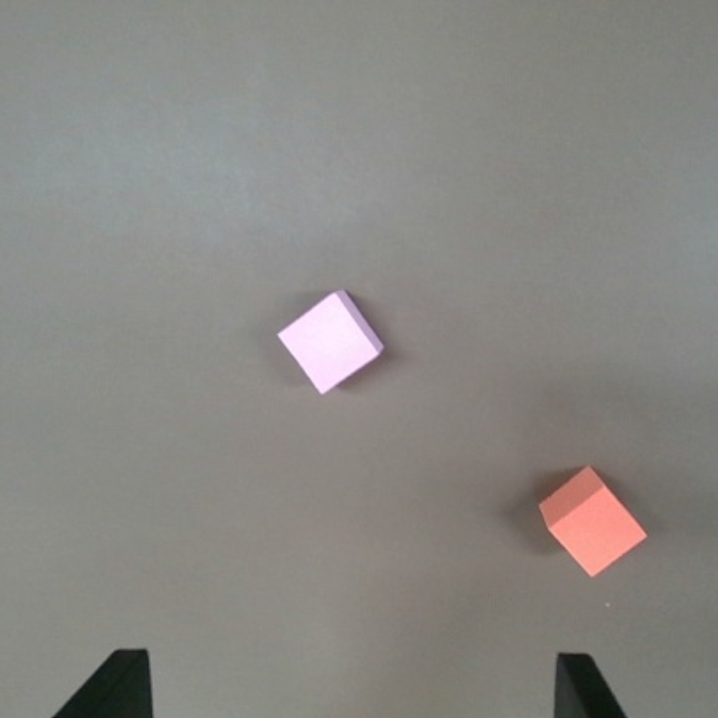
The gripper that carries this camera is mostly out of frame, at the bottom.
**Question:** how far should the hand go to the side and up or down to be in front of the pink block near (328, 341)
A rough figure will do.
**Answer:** 45 millimetres left; 102 millimetres up

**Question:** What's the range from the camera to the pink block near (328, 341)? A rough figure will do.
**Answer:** 565 millimetres

